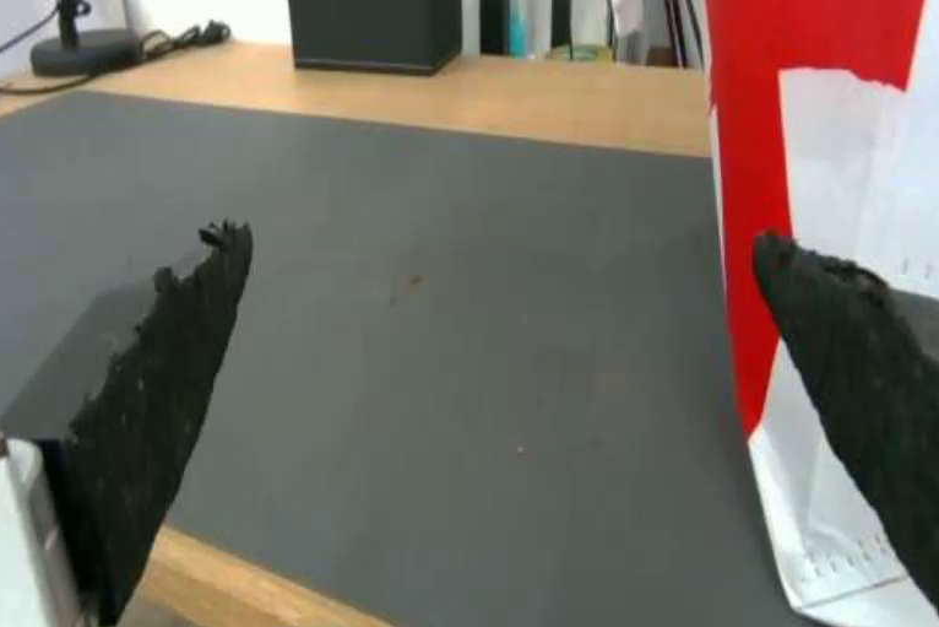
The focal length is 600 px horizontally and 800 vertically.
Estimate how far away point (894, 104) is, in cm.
16.6
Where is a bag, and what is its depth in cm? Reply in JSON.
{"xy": [904, 109], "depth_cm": 16.5}
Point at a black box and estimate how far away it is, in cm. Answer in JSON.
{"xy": [375, 14], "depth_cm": 75.0}
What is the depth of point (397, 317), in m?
0.359
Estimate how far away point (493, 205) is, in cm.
46.7
